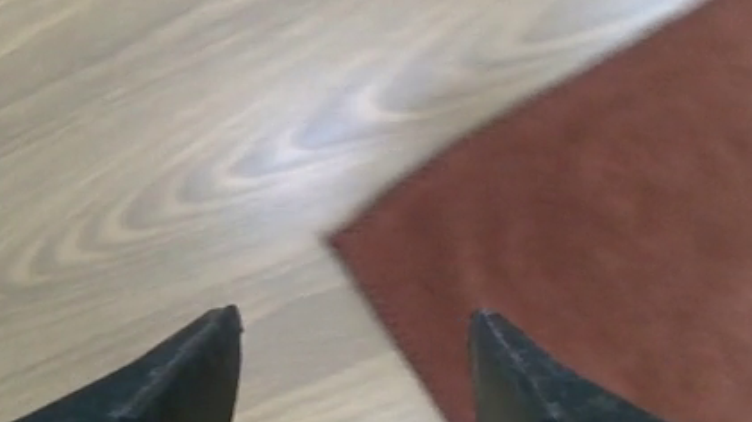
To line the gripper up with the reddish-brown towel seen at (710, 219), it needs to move 0.130 m right.
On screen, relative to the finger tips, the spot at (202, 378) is lower.
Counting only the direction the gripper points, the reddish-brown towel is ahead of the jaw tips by 0.090 m.
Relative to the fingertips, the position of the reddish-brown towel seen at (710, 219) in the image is higher.
